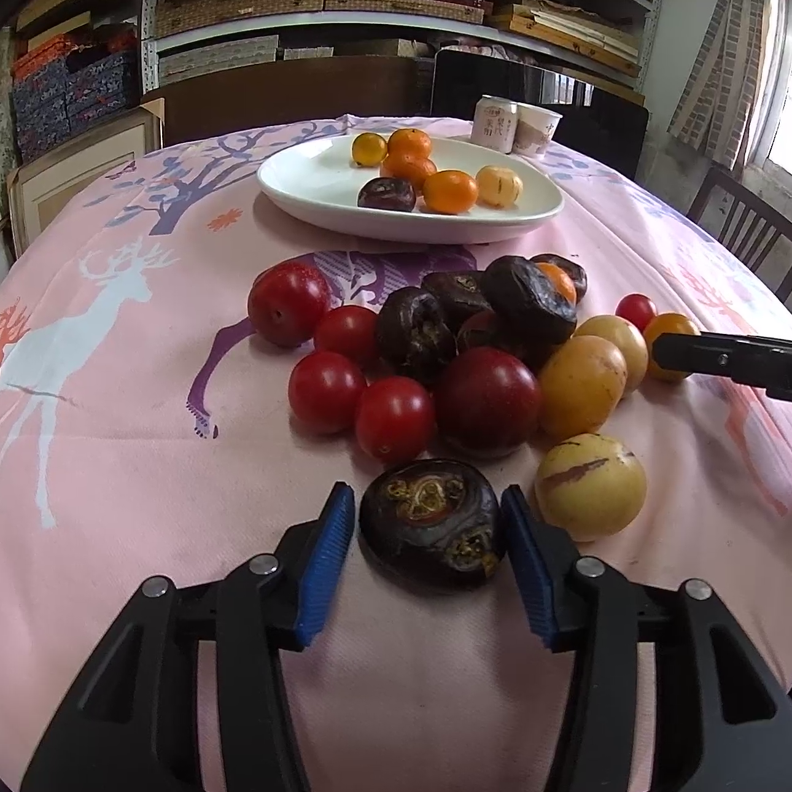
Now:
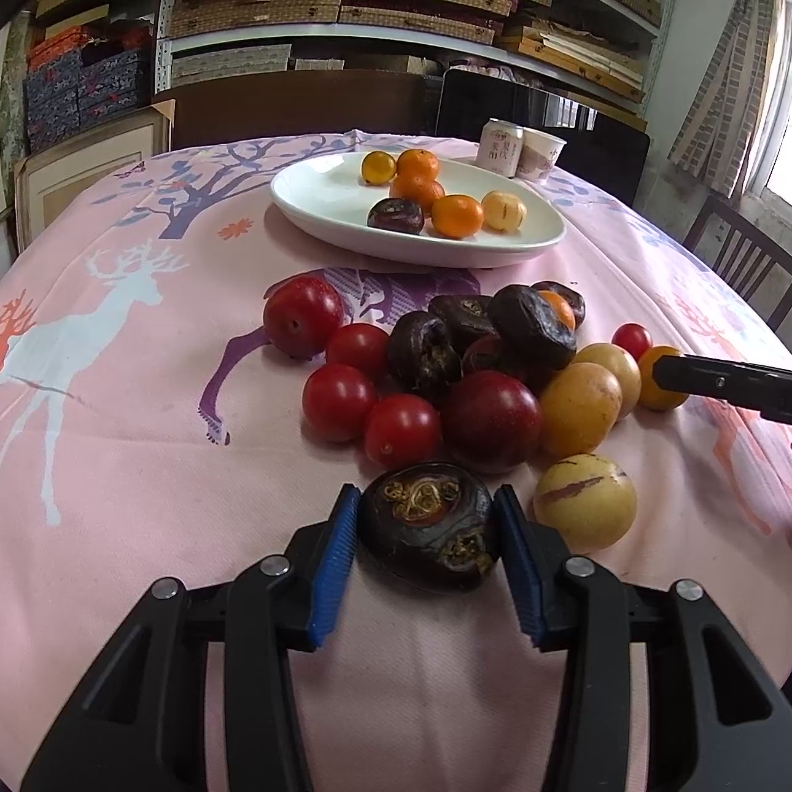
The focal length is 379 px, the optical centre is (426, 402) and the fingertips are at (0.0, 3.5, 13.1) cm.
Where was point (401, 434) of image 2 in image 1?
[393, 422]
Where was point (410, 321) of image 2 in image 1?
[400, 297]
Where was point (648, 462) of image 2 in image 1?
[657, 440]
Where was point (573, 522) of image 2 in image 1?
[577, 508]
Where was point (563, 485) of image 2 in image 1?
[565, 468]
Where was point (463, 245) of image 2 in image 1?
[457, 219]
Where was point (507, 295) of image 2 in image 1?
[499, 266]
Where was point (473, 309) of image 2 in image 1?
[467, 285]
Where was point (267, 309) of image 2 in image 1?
[251, 299]
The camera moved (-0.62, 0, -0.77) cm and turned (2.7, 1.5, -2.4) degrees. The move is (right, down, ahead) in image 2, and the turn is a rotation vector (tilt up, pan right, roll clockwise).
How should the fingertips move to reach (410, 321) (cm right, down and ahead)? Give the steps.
In image 1: (400, 297)
Lens distortion: small
Corrected for the turn = (400, 297) rotated by (-2.7, -1.5, 2.4) degrees = (394, 315)
Disparity in x = 394 − 410 = -16 px
Pixels from centre = 394 − 426 = -32 px
Depth = (focal length × move right − pixels from centre × move ahead) / disparity = (379 × (-0.62) − (-32) × (-0.77)) / (-16) = (-234.98 − 24.64) / (-16) = -259.62 / (-16) = 16.2 cm
Right of the camera = (x − centre x) × depth / focal length = (410 − 426) × 16.2 / 379 = -0.7 cm
Down from the camera = (y − centre y) × depth / focal length = (321 − 402) × 16.2 / 379 = -3.5 cm
Offset = (right, down, depth) − fingertips = (-0.7, -3.5, 16.2) − (0.0, 3.5, 13.1) = (-0.7, -7.0, 3.1) cm
Would closing now pinch that exact spot? no
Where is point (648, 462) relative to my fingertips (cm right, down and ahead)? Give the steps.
In image 1: (657, 440)
Lens distortion: too large to triangulate
Depth ≈ 16.6 cm
Right of the camera ≈ 11.2 cm
Down from the camera ≈ 3.0 cm
Offset = (right, down, depth) − fingertips = (11.2, 3.0, 16.6) − (0.0, 3.5, 13.1) = (11.2, -0.5, 3.5) cm
Would closing now pinch that exact spot? no
